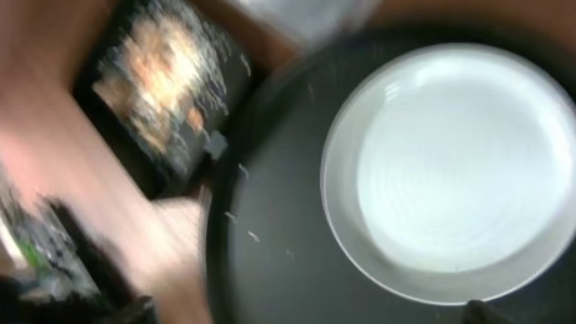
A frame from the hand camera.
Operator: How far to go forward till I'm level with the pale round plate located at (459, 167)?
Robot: 204mm
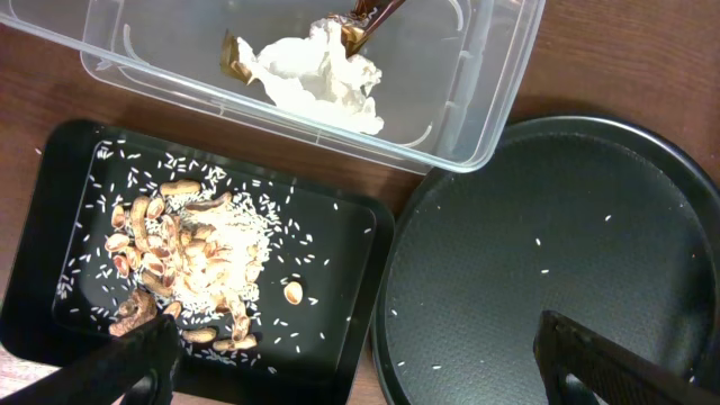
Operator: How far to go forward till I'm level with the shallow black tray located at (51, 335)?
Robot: 150mm
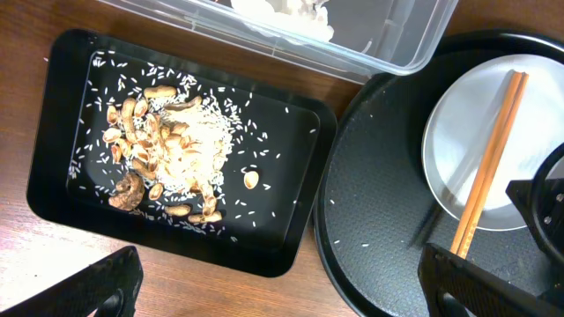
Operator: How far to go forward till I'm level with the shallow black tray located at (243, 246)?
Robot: 181mm
